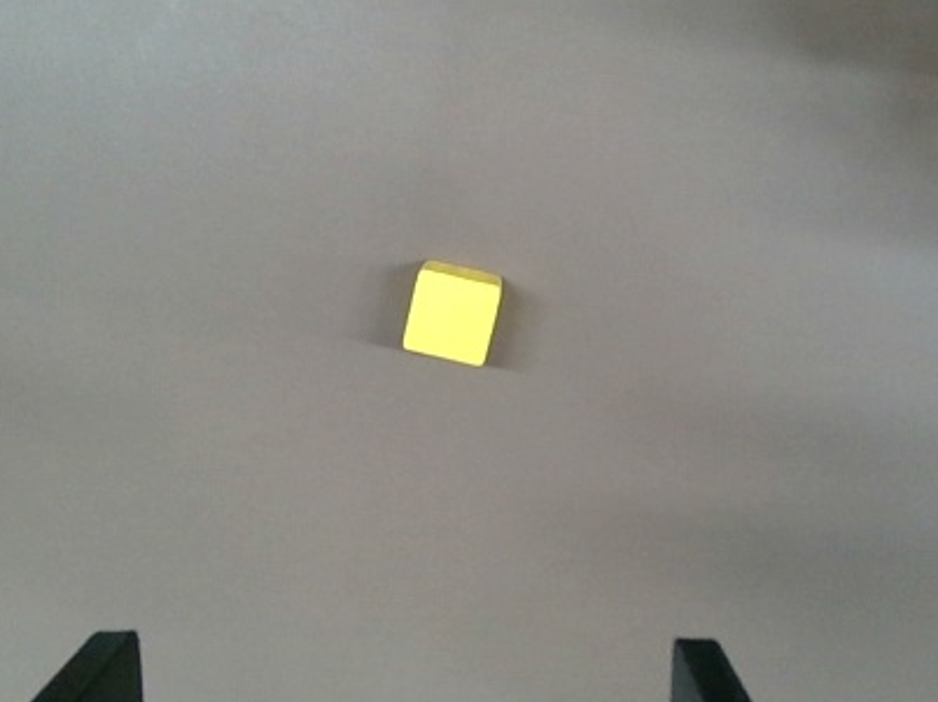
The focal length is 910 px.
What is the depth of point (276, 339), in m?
0.583
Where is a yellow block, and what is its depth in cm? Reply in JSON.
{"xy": [456, 299], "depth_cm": 52.5}
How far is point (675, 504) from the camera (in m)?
0.595
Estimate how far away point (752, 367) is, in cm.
57.5
